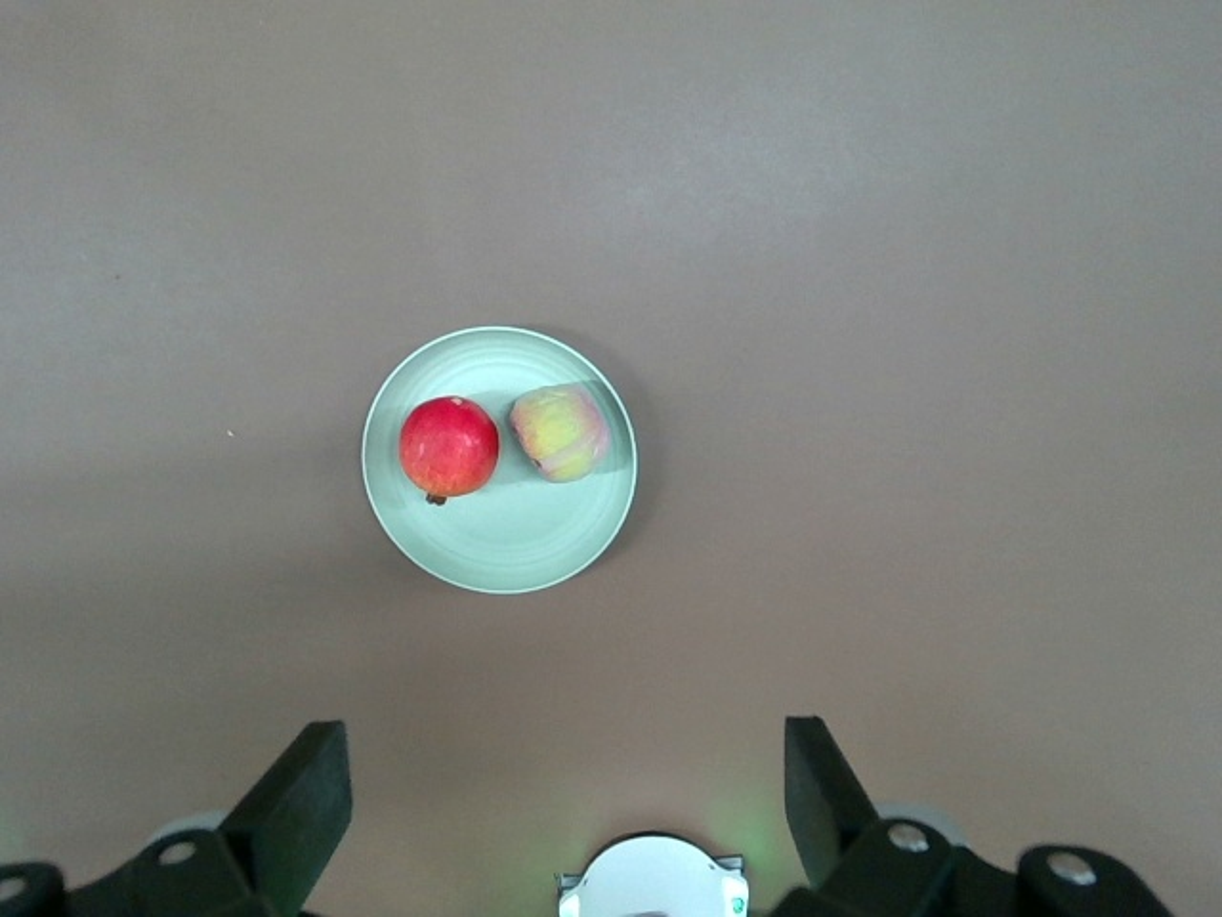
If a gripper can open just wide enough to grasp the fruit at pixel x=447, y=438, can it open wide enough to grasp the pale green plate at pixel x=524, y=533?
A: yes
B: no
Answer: B: no
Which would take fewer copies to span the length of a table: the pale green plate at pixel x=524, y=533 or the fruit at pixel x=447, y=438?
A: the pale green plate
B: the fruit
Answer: A: the pale green plate
